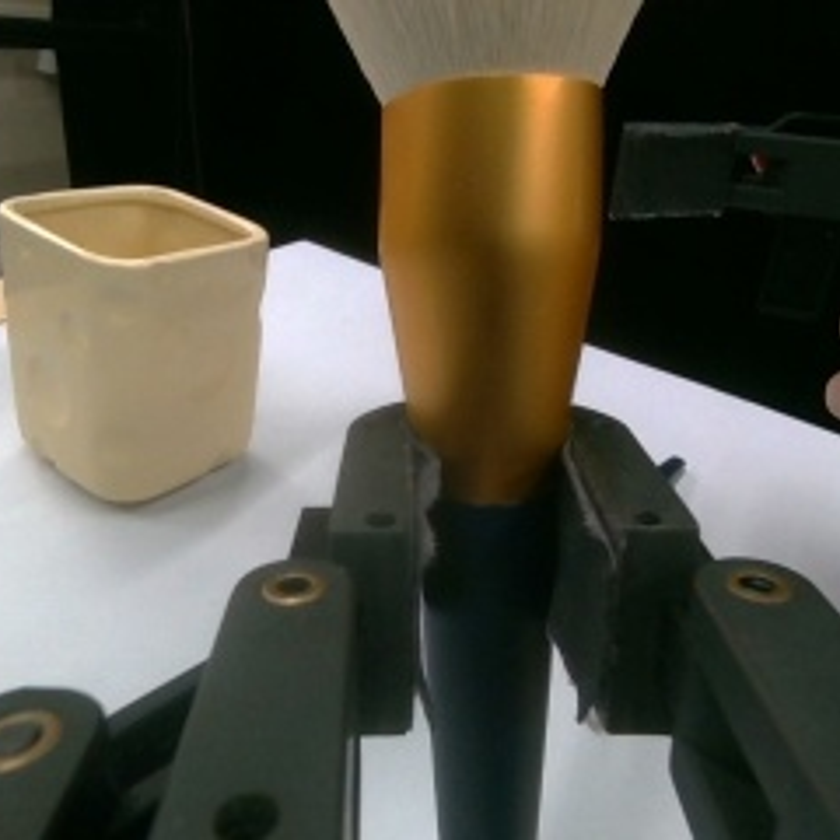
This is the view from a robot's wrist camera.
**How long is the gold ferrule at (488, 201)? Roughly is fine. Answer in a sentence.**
From one end to the other, the gold ferrule at (488, 201) is roughly 4 centimetres.

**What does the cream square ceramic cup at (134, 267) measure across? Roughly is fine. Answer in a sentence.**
The span of the cream square ceramic cup at (134, 267) from edge to edge is 10 centimetres.

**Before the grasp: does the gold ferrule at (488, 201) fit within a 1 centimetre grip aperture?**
No.

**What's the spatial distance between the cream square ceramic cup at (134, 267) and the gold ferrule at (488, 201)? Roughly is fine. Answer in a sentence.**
Between the cream square ceramic cup at (134, 267) and the gold ferrule at (488, 201), the distance is 22 centimetres.

